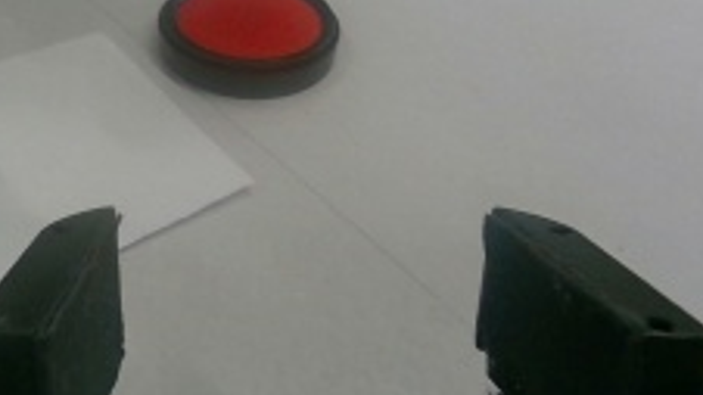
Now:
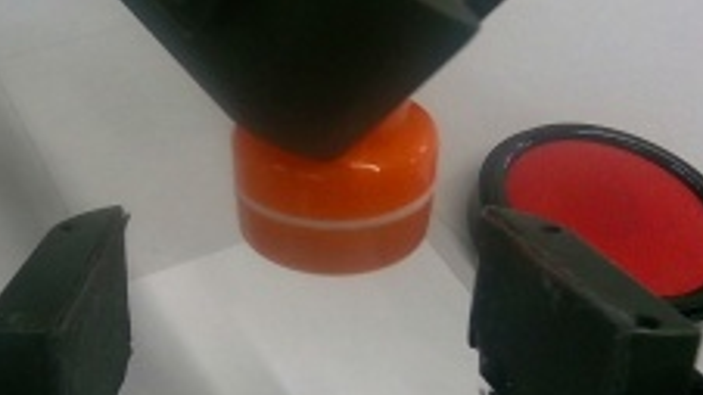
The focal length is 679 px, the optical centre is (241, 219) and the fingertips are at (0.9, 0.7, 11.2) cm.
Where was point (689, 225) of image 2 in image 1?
[301, 20]
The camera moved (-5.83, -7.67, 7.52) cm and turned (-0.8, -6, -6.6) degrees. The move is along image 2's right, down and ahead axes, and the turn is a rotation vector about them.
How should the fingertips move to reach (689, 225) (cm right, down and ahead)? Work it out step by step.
In image 1: (301, 20)
Lens distortion: small
Corrected for the turn = (301, 20) rotated by (0.8, 6, 6.6) degrees = (398, 19)
Shift in x = 398 − 689 = -291 px
Pixels from centre = 398 − 241 = 157 px
Depth = (focal length × move right − pixels from centre × move ahead) / shift = (679 × (-5.83) − 157 × 7.52) / (-291) = (-3958.57 − 1180.64) / (-291) = -5139.21 / (-291) = 17.7 cm
Right of the camera = (x − centre x) × depth / focal length = (689 − 241) × 17.7 / 679 = 11.7 cm
Down from the camera = (y − centre y) × depth / focal length = (225 − 219) × 17.7 / 679 = 0.2 cm
Offset = (right, down, depth) − fingertips = (11.7, 0.2, 17.7) − (0.9, 0.7, 11.2) = (10.8, -0.5, 6.5) cm
Is that point where the fingertips would close? no
